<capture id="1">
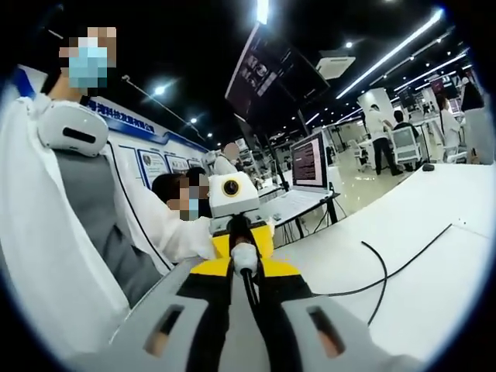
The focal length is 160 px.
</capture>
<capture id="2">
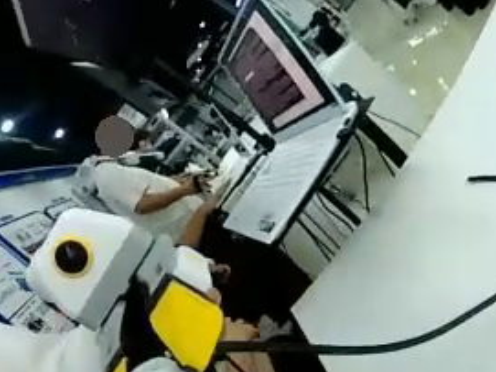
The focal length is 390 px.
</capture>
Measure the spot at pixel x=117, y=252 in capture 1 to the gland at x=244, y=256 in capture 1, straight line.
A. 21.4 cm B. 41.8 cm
A. 21.4 cm

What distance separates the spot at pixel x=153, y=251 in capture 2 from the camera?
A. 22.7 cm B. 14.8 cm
A. 22.7 cm

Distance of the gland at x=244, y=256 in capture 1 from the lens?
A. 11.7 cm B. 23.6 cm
A. 11.7 cm

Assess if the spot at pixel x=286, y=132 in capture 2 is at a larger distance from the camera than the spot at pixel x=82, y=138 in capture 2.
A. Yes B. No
B. No

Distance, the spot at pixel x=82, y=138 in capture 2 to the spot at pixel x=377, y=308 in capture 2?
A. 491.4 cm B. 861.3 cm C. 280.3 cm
A. 491.4 cm

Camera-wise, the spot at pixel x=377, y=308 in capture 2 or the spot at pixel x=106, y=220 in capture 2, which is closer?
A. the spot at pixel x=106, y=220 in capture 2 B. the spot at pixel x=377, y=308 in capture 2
A. the spot at pixel x=106, y=220 in capture 2

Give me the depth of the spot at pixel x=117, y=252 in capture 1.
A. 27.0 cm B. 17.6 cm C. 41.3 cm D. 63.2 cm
B. 17.6 cm

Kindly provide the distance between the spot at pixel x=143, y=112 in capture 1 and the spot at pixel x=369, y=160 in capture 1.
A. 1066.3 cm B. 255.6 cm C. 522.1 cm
C. 522.1 cm

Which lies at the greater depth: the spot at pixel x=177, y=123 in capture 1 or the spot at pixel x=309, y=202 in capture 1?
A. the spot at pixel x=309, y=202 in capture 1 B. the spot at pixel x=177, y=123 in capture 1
B. the spot at pixel x=177, y=123 in capture 1

